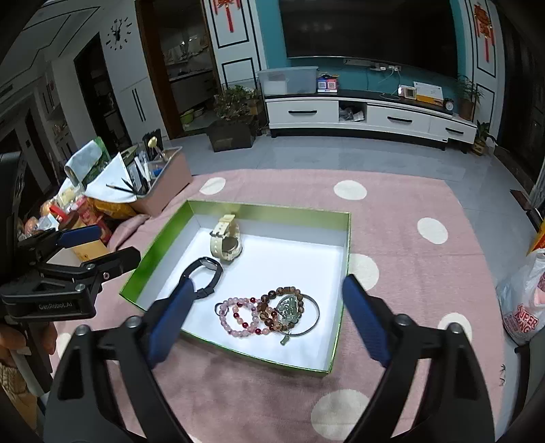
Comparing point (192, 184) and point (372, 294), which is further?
point (192, 184)

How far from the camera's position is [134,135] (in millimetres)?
2411

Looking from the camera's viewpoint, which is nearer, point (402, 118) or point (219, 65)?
point (402, 118)

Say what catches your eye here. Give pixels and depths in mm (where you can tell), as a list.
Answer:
- metal bangle (314, 315)
- jade pendant (289, 312): 247 mm

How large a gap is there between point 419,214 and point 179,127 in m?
2.916

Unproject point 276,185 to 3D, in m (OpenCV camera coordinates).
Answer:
(0.015, -0.081, 0.469)

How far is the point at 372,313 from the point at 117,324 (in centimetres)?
38.4

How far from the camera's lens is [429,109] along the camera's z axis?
1180mm

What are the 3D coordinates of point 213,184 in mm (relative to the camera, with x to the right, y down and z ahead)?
(-142, -92, 511)

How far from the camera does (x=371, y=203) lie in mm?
387

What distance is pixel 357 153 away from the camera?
1437 mm

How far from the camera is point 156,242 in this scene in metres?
0.294

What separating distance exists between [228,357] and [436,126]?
2080mm

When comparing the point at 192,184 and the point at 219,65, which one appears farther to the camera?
the point at 219,65

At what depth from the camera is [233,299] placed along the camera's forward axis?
0.890ft

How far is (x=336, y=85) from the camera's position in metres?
1.413

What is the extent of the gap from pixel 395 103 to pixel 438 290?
5.462ft

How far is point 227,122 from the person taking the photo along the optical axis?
169.1cm
